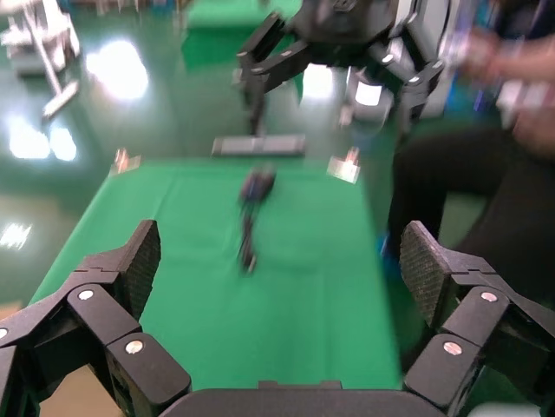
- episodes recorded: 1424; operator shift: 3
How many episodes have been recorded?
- 1424 episodes
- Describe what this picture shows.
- A black two-fingered gripper reaches over a green work surface with a small dark object on it, while another black robotic device and a person in dark trousers appear blurred in the background.
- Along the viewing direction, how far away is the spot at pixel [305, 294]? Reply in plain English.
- Approximately 58.1 cm.
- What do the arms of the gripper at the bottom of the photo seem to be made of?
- They seem to be made of black plastic or dark-coated metal, held together with shiny metal screws.
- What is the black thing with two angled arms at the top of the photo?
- It looks like another robotic gripper, though it is blurry.
